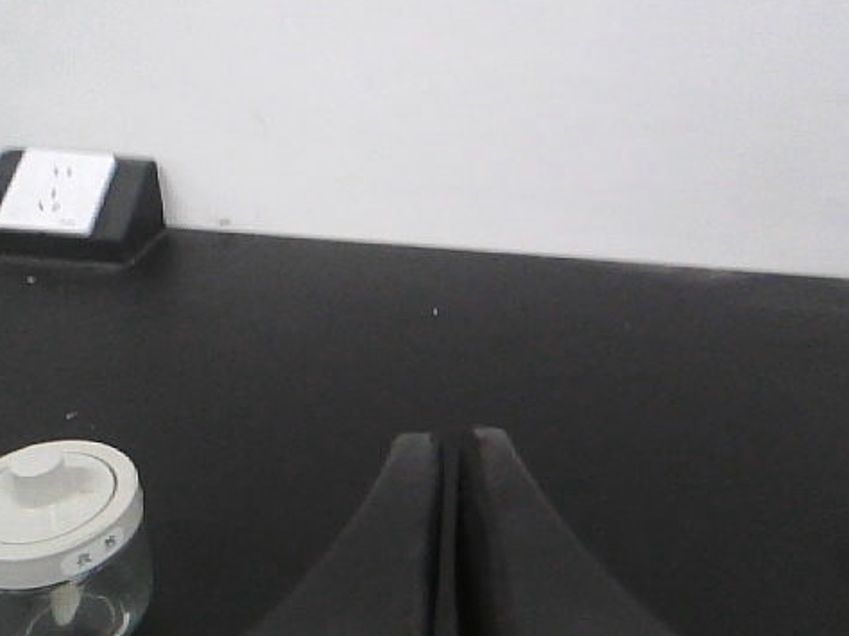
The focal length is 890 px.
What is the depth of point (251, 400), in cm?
60.4
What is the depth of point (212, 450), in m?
0.55
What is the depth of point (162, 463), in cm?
54.1
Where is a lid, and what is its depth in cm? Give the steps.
Pixel: (49, 509)
Endpoints: (28, 446), (59, 580)
Span in pixels = √((59 − 28)² + (580 − 446)²) = 138 px
Actual span ≈ 6.0 cm
Distance from the camera = focal length × actual span / span in pixels = 890 × 6.0 / 138 = 38.7 cm
